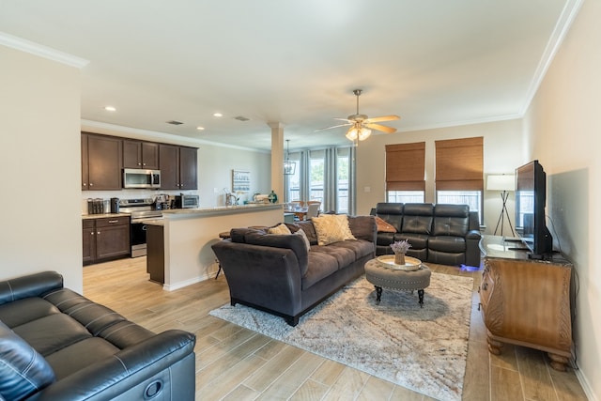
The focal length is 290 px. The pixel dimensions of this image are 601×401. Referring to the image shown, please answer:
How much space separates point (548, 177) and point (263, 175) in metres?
7.63

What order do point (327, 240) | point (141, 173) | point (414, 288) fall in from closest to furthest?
point (414, 288) → point (327, 240) → point (141, 173)

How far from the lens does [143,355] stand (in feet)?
4.12

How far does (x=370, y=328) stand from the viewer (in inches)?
107

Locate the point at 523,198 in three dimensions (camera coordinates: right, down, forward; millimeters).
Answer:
(2153, -18, 2783)

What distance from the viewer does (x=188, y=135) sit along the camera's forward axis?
22.9 ft

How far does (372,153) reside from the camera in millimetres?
6875

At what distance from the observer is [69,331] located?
1682 mm

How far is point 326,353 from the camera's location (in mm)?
2324

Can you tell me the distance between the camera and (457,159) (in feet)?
19.2

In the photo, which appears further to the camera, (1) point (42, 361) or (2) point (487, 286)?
(2) point (487, 286)

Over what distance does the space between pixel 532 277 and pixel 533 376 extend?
0.68 meters

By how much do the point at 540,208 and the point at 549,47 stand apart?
1671mm

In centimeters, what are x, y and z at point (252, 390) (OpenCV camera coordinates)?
(-32, 126, 191)

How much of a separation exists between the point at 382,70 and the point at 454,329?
2.76 m

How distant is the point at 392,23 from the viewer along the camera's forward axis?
2.31m

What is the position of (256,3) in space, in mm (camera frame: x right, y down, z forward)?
(-315, -1421, 2078)

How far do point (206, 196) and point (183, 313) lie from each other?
4960 mm

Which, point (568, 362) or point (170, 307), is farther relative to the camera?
point (170, 307)

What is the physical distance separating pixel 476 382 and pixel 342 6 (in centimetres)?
281

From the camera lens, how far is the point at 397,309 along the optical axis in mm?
3127

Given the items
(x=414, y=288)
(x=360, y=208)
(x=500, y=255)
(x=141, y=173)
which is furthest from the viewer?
(x=360, y=208)

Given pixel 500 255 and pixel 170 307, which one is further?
pixel 170 307
